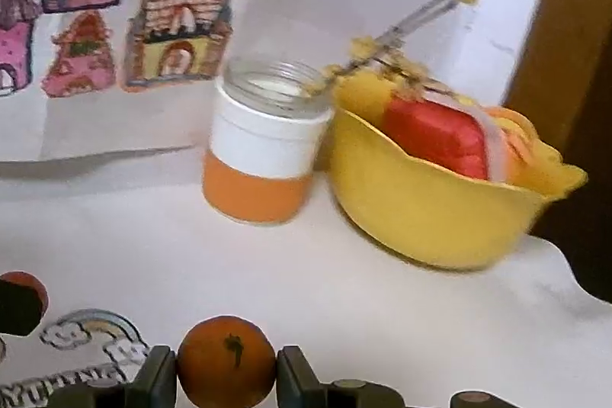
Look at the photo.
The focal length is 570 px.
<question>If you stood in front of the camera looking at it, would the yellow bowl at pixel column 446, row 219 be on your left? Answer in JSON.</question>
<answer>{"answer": "yes"}</answer>
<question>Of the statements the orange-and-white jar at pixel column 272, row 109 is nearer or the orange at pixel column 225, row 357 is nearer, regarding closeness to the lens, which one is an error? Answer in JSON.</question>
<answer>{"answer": "the orange-and-white jar is nearer"}</answer>
